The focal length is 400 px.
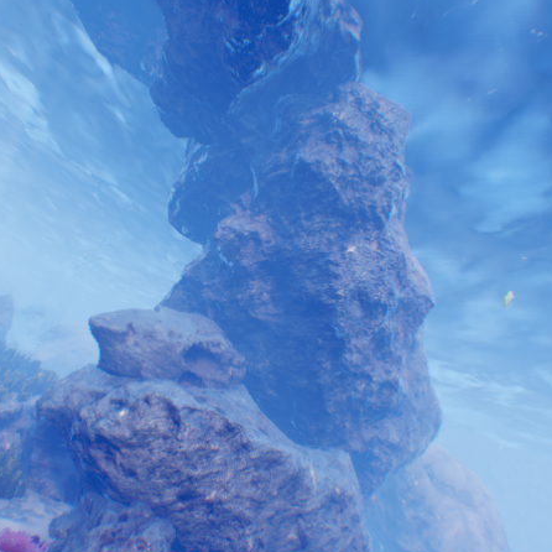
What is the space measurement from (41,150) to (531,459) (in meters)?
48.9

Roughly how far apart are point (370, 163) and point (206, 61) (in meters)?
4.65

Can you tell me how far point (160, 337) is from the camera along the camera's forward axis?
9430 millimetres

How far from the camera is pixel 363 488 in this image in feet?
43.0

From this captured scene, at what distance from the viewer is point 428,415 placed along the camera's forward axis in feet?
47.7

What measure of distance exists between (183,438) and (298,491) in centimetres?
275

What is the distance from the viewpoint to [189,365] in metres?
9.93

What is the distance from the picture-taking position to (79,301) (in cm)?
7535

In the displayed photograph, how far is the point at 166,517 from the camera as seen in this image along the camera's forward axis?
6.70 meters

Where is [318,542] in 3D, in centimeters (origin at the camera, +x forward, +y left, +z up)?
(820, -80, -536)

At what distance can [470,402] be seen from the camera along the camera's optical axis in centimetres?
3402

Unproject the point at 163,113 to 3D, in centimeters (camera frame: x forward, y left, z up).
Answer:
(1085, 321, 461)

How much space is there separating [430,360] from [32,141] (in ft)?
95.9

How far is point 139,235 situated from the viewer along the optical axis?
28836 mm

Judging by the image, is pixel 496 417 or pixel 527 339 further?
pixel 496 417

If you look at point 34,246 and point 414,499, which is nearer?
point 414,499

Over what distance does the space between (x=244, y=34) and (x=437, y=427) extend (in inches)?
561

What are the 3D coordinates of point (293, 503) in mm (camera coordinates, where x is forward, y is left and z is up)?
(7974, -302, -4480)

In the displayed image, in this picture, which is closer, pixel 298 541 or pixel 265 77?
pixel 298 541

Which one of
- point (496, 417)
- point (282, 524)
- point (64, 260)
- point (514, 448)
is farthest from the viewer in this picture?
point (64, 260)

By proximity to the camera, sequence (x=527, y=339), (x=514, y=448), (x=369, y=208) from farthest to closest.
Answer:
(x=514, y=448)
(x=527, y=339)
(x=369, y=208)

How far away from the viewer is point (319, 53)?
946 cm

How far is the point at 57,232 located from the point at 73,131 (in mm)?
21183
